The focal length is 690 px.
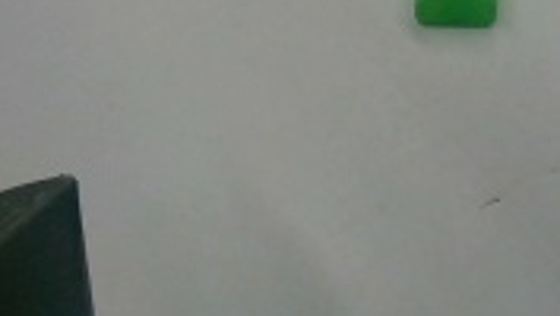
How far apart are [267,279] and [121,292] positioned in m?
0.04

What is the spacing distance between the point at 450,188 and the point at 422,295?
0.098ft

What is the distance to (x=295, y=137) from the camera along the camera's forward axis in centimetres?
19.1

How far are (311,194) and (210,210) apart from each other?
2.7 cm

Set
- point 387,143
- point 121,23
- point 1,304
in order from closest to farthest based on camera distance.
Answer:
1. point 1,304
2. point 387,143
3. point 121,23

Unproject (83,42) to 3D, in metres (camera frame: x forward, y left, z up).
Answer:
(0.226, 0.061, 0.037)

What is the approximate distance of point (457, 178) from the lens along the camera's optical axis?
0.572 feet

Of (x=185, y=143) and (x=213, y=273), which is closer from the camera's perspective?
(x=213, y=273)

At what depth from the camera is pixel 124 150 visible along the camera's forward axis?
7.89 inches

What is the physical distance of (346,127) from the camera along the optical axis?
7.45 inches

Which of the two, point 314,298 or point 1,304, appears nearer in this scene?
point 1,304

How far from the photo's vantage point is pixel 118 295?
17.7 centimetres

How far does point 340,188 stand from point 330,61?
4.3 centimetres

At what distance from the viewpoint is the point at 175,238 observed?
0.598 ft

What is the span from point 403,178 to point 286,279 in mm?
40

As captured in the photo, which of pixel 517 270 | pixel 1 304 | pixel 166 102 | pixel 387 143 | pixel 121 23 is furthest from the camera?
pixel 121 23

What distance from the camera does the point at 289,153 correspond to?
18.9 cm

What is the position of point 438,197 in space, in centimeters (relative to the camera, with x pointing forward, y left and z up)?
(17.3, -4.1, -1.0)

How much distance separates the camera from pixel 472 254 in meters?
0.16

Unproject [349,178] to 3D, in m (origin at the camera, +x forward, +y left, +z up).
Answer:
(0.181, -0.019, -0.005)

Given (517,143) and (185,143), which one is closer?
(517,143)

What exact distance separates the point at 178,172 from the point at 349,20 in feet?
0.23

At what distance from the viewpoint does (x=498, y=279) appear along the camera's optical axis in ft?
0.52
